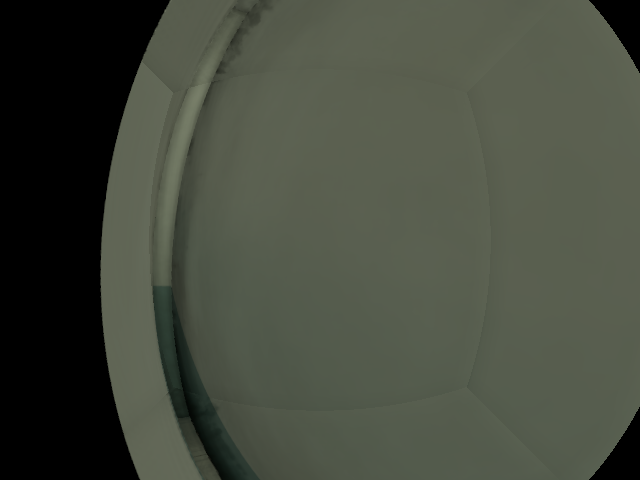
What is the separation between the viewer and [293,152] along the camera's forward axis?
0.169 metres

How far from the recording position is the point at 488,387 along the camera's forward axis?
0.187 ft

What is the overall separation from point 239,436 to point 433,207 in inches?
17.36

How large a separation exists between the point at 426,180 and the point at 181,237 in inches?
29.17

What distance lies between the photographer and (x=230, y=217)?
0.859ft

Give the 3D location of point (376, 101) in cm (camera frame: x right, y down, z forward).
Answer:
(3.4, -8.4, 11.1)

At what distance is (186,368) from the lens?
0.646 m

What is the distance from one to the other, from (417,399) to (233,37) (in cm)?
141.1

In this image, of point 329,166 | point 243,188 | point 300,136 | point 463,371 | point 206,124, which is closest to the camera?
point 463,371

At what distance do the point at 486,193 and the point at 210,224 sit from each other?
1.207ft

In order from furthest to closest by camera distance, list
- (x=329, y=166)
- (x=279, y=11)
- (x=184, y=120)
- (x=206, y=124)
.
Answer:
1. (x=184, y=120)
2. (x=206, y=124)
3. (x=279, y=11)
4. (x=329, y=166)

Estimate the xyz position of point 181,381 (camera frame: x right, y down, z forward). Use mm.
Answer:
(-855, 874, 949)

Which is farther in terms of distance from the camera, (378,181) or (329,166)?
(329,166)

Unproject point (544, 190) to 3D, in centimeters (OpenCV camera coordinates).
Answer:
(8.6, -1.9, 5.0)

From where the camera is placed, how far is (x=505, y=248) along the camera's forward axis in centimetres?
6.3

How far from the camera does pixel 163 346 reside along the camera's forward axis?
0.887 metres

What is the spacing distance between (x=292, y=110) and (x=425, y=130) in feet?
0.445

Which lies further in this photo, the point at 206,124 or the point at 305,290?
the point at 206,124

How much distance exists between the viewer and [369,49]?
0.114 m

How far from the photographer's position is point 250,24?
1.591ft

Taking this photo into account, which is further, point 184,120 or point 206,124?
point 184,120

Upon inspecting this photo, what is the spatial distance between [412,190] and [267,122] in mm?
189

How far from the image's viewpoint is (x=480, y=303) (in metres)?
0.068
